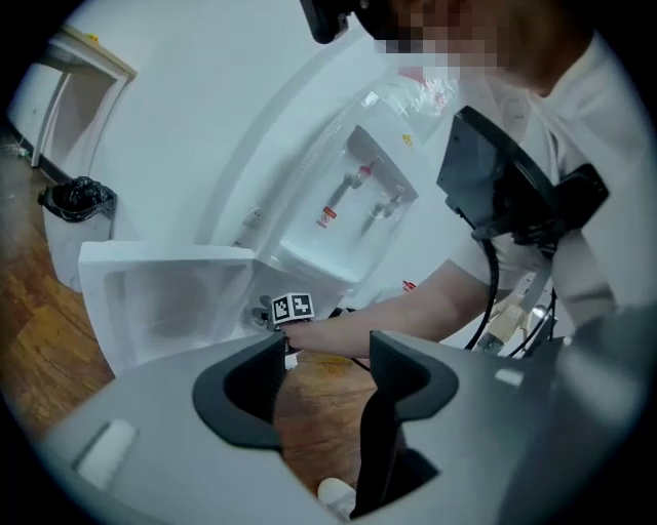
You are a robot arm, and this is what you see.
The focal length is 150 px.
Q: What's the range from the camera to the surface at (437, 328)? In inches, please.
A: 8.2 inches or so.
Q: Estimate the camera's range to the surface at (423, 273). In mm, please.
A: Maybe 1067 millimeters.
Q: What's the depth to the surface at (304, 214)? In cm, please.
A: Somewhere near 29.5 centimeters.
